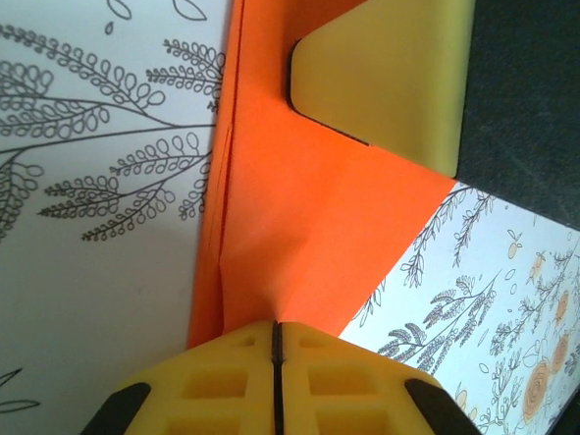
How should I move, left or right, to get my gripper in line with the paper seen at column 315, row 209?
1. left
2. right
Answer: 2. right
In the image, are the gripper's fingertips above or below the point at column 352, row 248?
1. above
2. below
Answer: 2. below
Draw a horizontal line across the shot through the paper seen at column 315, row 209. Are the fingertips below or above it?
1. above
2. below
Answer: 2. below
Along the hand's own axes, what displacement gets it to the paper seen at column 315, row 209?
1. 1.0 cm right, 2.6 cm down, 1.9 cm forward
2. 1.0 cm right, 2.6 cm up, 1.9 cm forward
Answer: 2. 1.0 cm right, 2.6 cm up, 1.9 cm forward
